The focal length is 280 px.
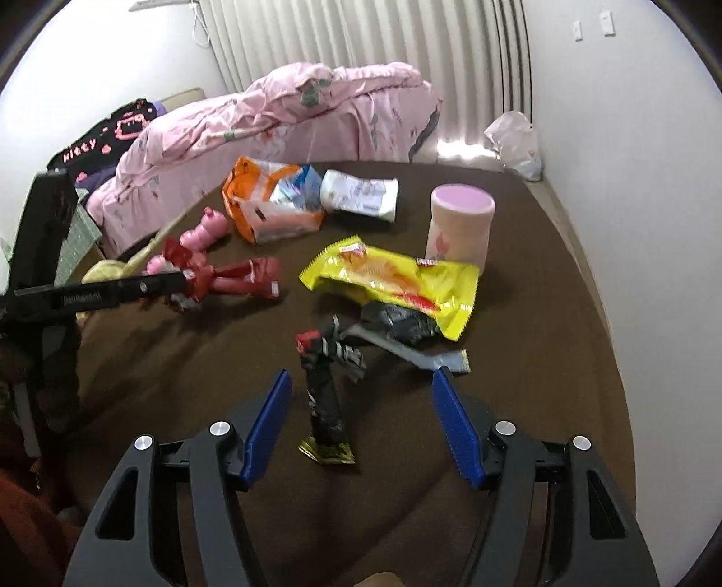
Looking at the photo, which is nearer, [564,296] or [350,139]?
[564,296]

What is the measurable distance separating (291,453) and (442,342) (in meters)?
0.117

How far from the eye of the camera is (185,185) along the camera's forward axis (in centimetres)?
67.3

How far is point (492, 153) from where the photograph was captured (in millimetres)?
1734

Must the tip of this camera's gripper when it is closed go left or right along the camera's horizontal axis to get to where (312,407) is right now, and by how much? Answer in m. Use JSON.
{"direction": "left", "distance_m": 0.026}

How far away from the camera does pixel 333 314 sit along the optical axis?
0.206 metres

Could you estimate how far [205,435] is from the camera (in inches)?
2.57

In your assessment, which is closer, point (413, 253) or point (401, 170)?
point (413, 253)

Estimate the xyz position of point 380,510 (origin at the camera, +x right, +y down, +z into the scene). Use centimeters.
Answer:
(0.9, 10.2, 11.0)

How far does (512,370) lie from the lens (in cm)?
15.8

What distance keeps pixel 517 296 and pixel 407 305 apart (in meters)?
0.097

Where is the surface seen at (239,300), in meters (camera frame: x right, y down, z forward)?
(-0.106, -0.002, 0.225)

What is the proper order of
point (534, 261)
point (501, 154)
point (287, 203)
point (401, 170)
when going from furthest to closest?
point (501, 154) > point (401, 170) > point (287, 203) > point (534, 261)

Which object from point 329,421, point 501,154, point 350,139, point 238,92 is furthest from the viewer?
point 238,92

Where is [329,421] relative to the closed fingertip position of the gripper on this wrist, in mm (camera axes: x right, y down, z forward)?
(-18, 23, 3)

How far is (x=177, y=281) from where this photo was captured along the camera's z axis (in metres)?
0.185

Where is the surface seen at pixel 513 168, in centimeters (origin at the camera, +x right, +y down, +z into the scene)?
(92.5, -82.3, 137.9)

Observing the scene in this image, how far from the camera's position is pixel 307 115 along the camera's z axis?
447mm

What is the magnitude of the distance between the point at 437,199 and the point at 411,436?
0.159 m

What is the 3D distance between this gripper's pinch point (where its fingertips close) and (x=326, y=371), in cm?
2.2

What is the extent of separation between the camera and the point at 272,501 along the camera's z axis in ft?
0.377

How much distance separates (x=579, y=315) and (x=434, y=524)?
192mm

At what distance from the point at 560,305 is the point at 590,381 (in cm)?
7.3

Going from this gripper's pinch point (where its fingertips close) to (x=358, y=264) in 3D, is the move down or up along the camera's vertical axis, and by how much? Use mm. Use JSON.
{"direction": "up", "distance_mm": 65}

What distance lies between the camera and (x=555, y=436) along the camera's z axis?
0.121m

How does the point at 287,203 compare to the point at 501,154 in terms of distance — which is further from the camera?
the point at 501,154

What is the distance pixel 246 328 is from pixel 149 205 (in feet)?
3.377
